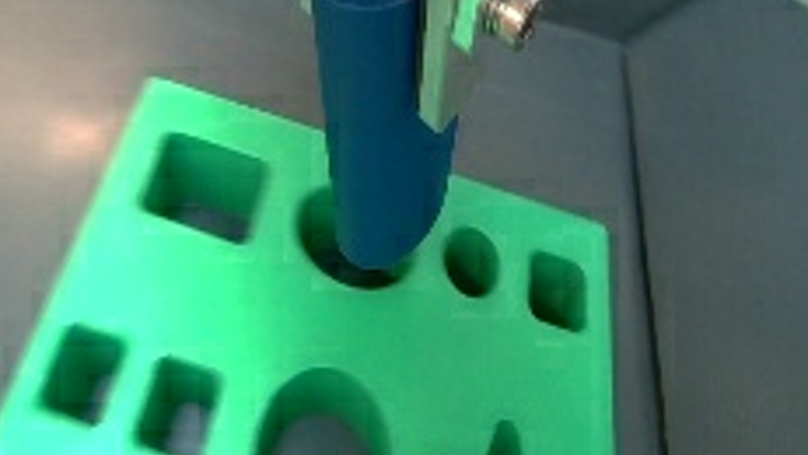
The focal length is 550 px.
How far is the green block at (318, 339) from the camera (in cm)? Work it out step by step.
True size: about 23.6 cm
Opposite edges: (33, 339), (610, 339)
Apparent size = 610 - 33 = 577 px
Depth = focal length * true size / apparent size = 550 * 23.6 / 577 = 22.5 cm
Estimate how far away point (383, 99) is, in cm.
13.5
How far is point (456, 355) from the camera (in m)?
0.225
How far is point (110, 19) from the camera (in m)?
0.346
